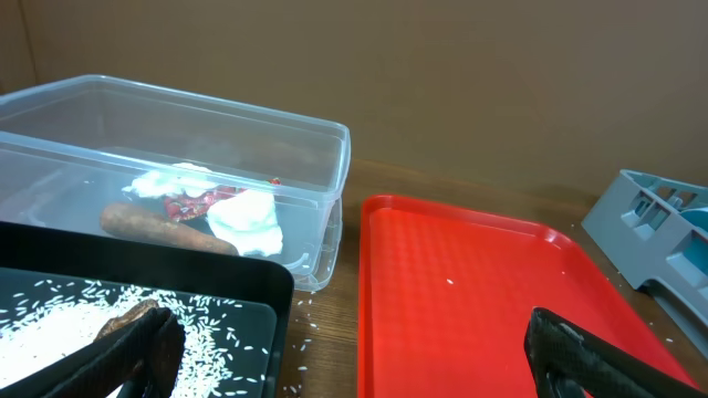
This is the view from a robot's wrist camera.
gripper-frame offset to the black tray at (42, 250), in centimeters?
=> left by 24.8, down by 8.8, forward by 16.5
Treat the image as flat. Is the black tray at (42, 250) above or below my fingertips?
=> above
